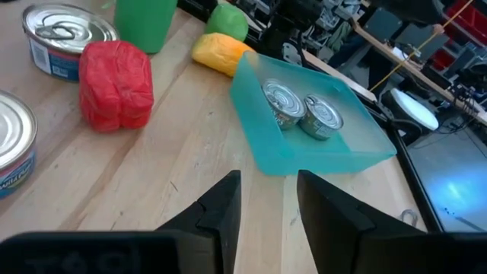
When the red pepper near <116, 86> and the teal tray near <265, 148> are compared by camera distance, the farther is the teal tray.
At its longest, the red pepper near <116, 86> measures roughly 8.7 cm.
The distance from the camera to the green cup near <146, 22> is 32.2 cm.
